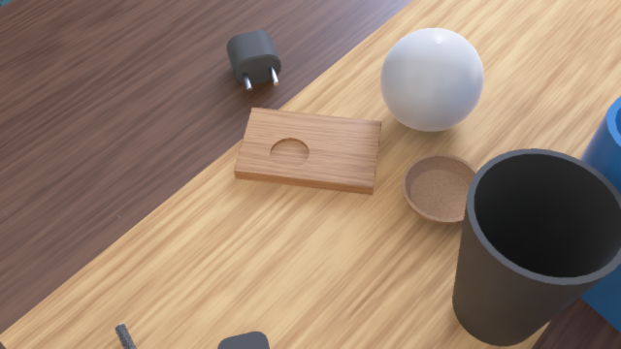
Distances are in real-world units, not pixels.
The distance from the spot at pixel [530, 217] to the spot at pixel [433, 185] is 83 mm.
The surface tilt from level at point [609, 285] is 90°.
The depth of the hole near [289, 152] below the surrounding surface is 3 mm.
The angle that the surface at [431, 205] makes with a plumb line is 90°.
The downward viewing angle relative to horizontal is 54°.
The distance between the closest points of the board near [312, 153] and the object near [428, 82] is 9 mm.
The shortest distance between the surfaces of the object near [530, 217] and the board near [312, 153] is 73 mm.
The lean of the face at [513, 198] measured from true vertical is 6°.
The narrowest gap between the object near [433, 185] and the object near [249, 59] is 111 mm.
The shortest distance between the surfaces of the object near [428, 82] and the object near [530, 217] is 82 mm.
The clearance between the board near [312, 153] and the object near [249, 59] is 14 mm.
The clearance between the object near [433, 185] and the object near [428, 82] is 15 mm.
